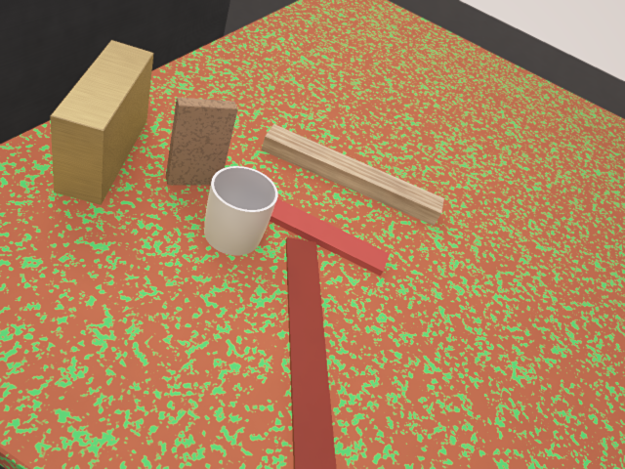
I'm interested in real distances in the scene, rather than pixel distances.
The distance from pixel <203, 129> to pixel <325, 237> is 6.6 inches.
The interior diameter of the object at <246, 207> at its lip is 2.3 inches.
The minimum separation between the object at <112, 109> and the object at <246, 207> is 3.8 inches.
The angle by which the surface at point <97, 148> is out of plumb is 0 deg.
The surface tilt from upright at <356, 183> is 1 deg.
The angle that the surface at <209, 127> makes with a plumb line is 0 deg.
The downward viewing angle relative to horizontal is 42 deg.
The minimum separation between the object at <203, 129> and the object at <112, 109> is 1.8 inches.
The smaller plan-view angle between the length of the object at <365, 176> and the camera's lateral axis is 17 deg.
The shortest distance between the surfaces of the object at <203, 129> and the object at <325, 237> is 0.4 inches.
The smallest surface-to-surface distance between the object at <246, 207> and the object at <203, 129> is 1.6 inches.
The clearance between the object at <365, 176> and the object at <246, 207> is 4.8 inches.
